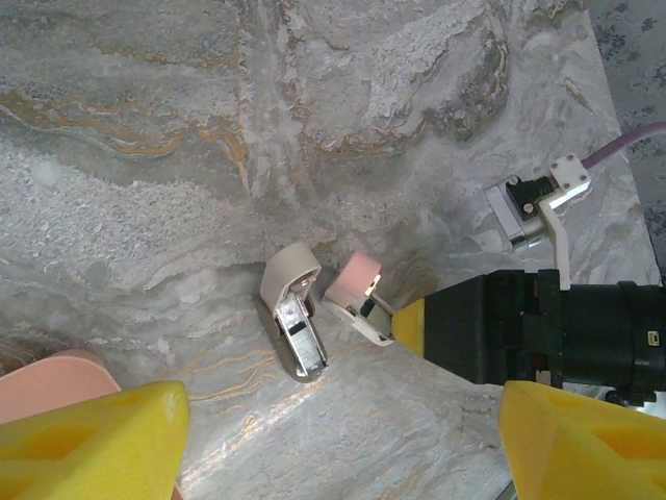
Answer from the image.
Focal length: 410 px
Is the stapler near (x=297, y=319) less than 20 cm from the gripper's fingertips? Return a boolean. true
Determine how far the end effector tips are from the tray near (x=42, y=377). 7.2 in
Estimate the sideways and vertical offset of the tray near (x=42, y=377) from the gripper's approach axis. left: 5.8 in and down: 2.7 in
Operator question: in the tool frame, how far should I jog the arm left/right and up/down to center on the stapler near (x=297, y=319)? left: 1.1 in and down: 2.7 in
